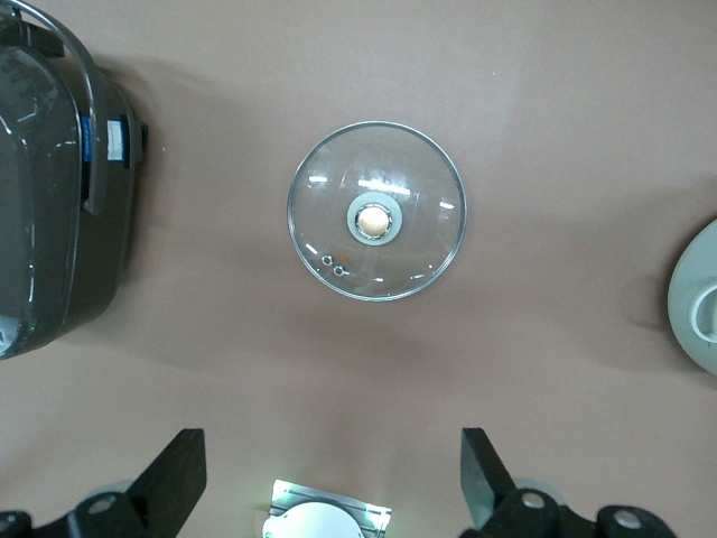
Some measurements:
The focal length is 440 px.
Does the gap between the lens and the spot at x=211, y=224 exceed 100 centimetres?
no
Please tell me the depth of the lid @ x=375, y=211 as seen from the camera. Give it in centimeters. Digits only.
53.6
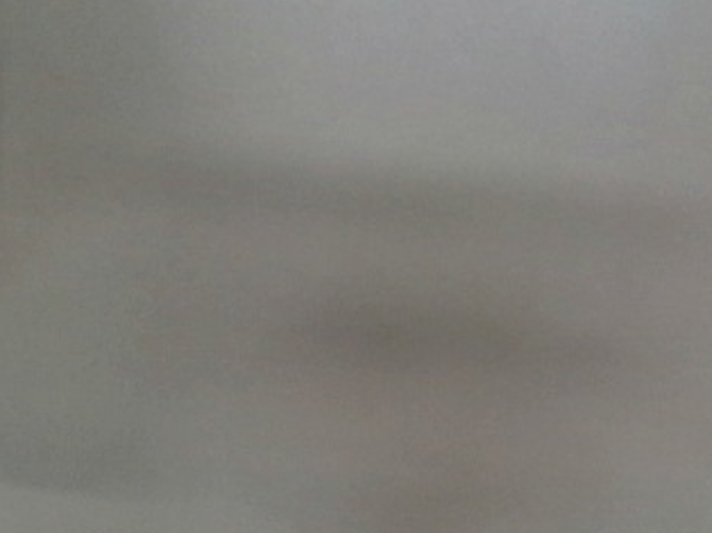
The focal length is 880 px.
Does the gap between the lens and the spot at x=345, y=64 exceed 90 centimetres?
no
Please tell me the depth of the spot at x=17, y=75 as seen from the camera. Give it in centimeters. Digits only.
59.3
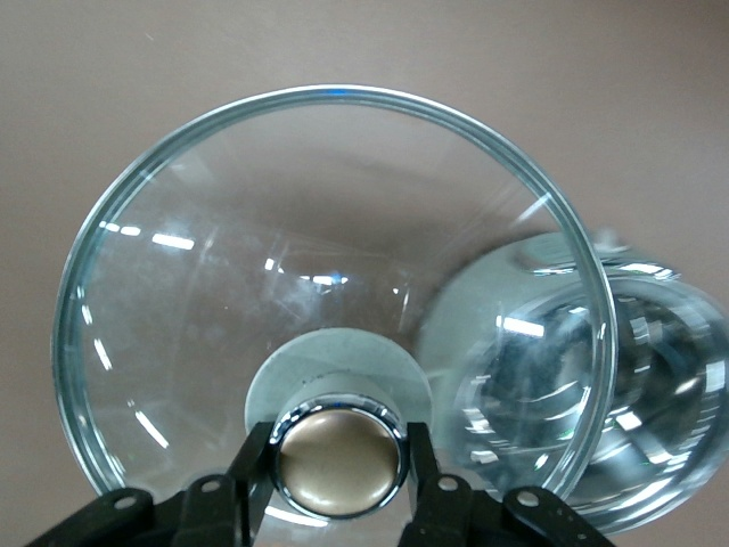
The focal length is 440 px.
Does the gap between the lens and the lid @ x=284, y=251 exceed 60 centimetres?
no
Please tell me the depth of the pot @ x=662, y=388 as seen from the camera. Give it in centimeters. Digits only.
36.0
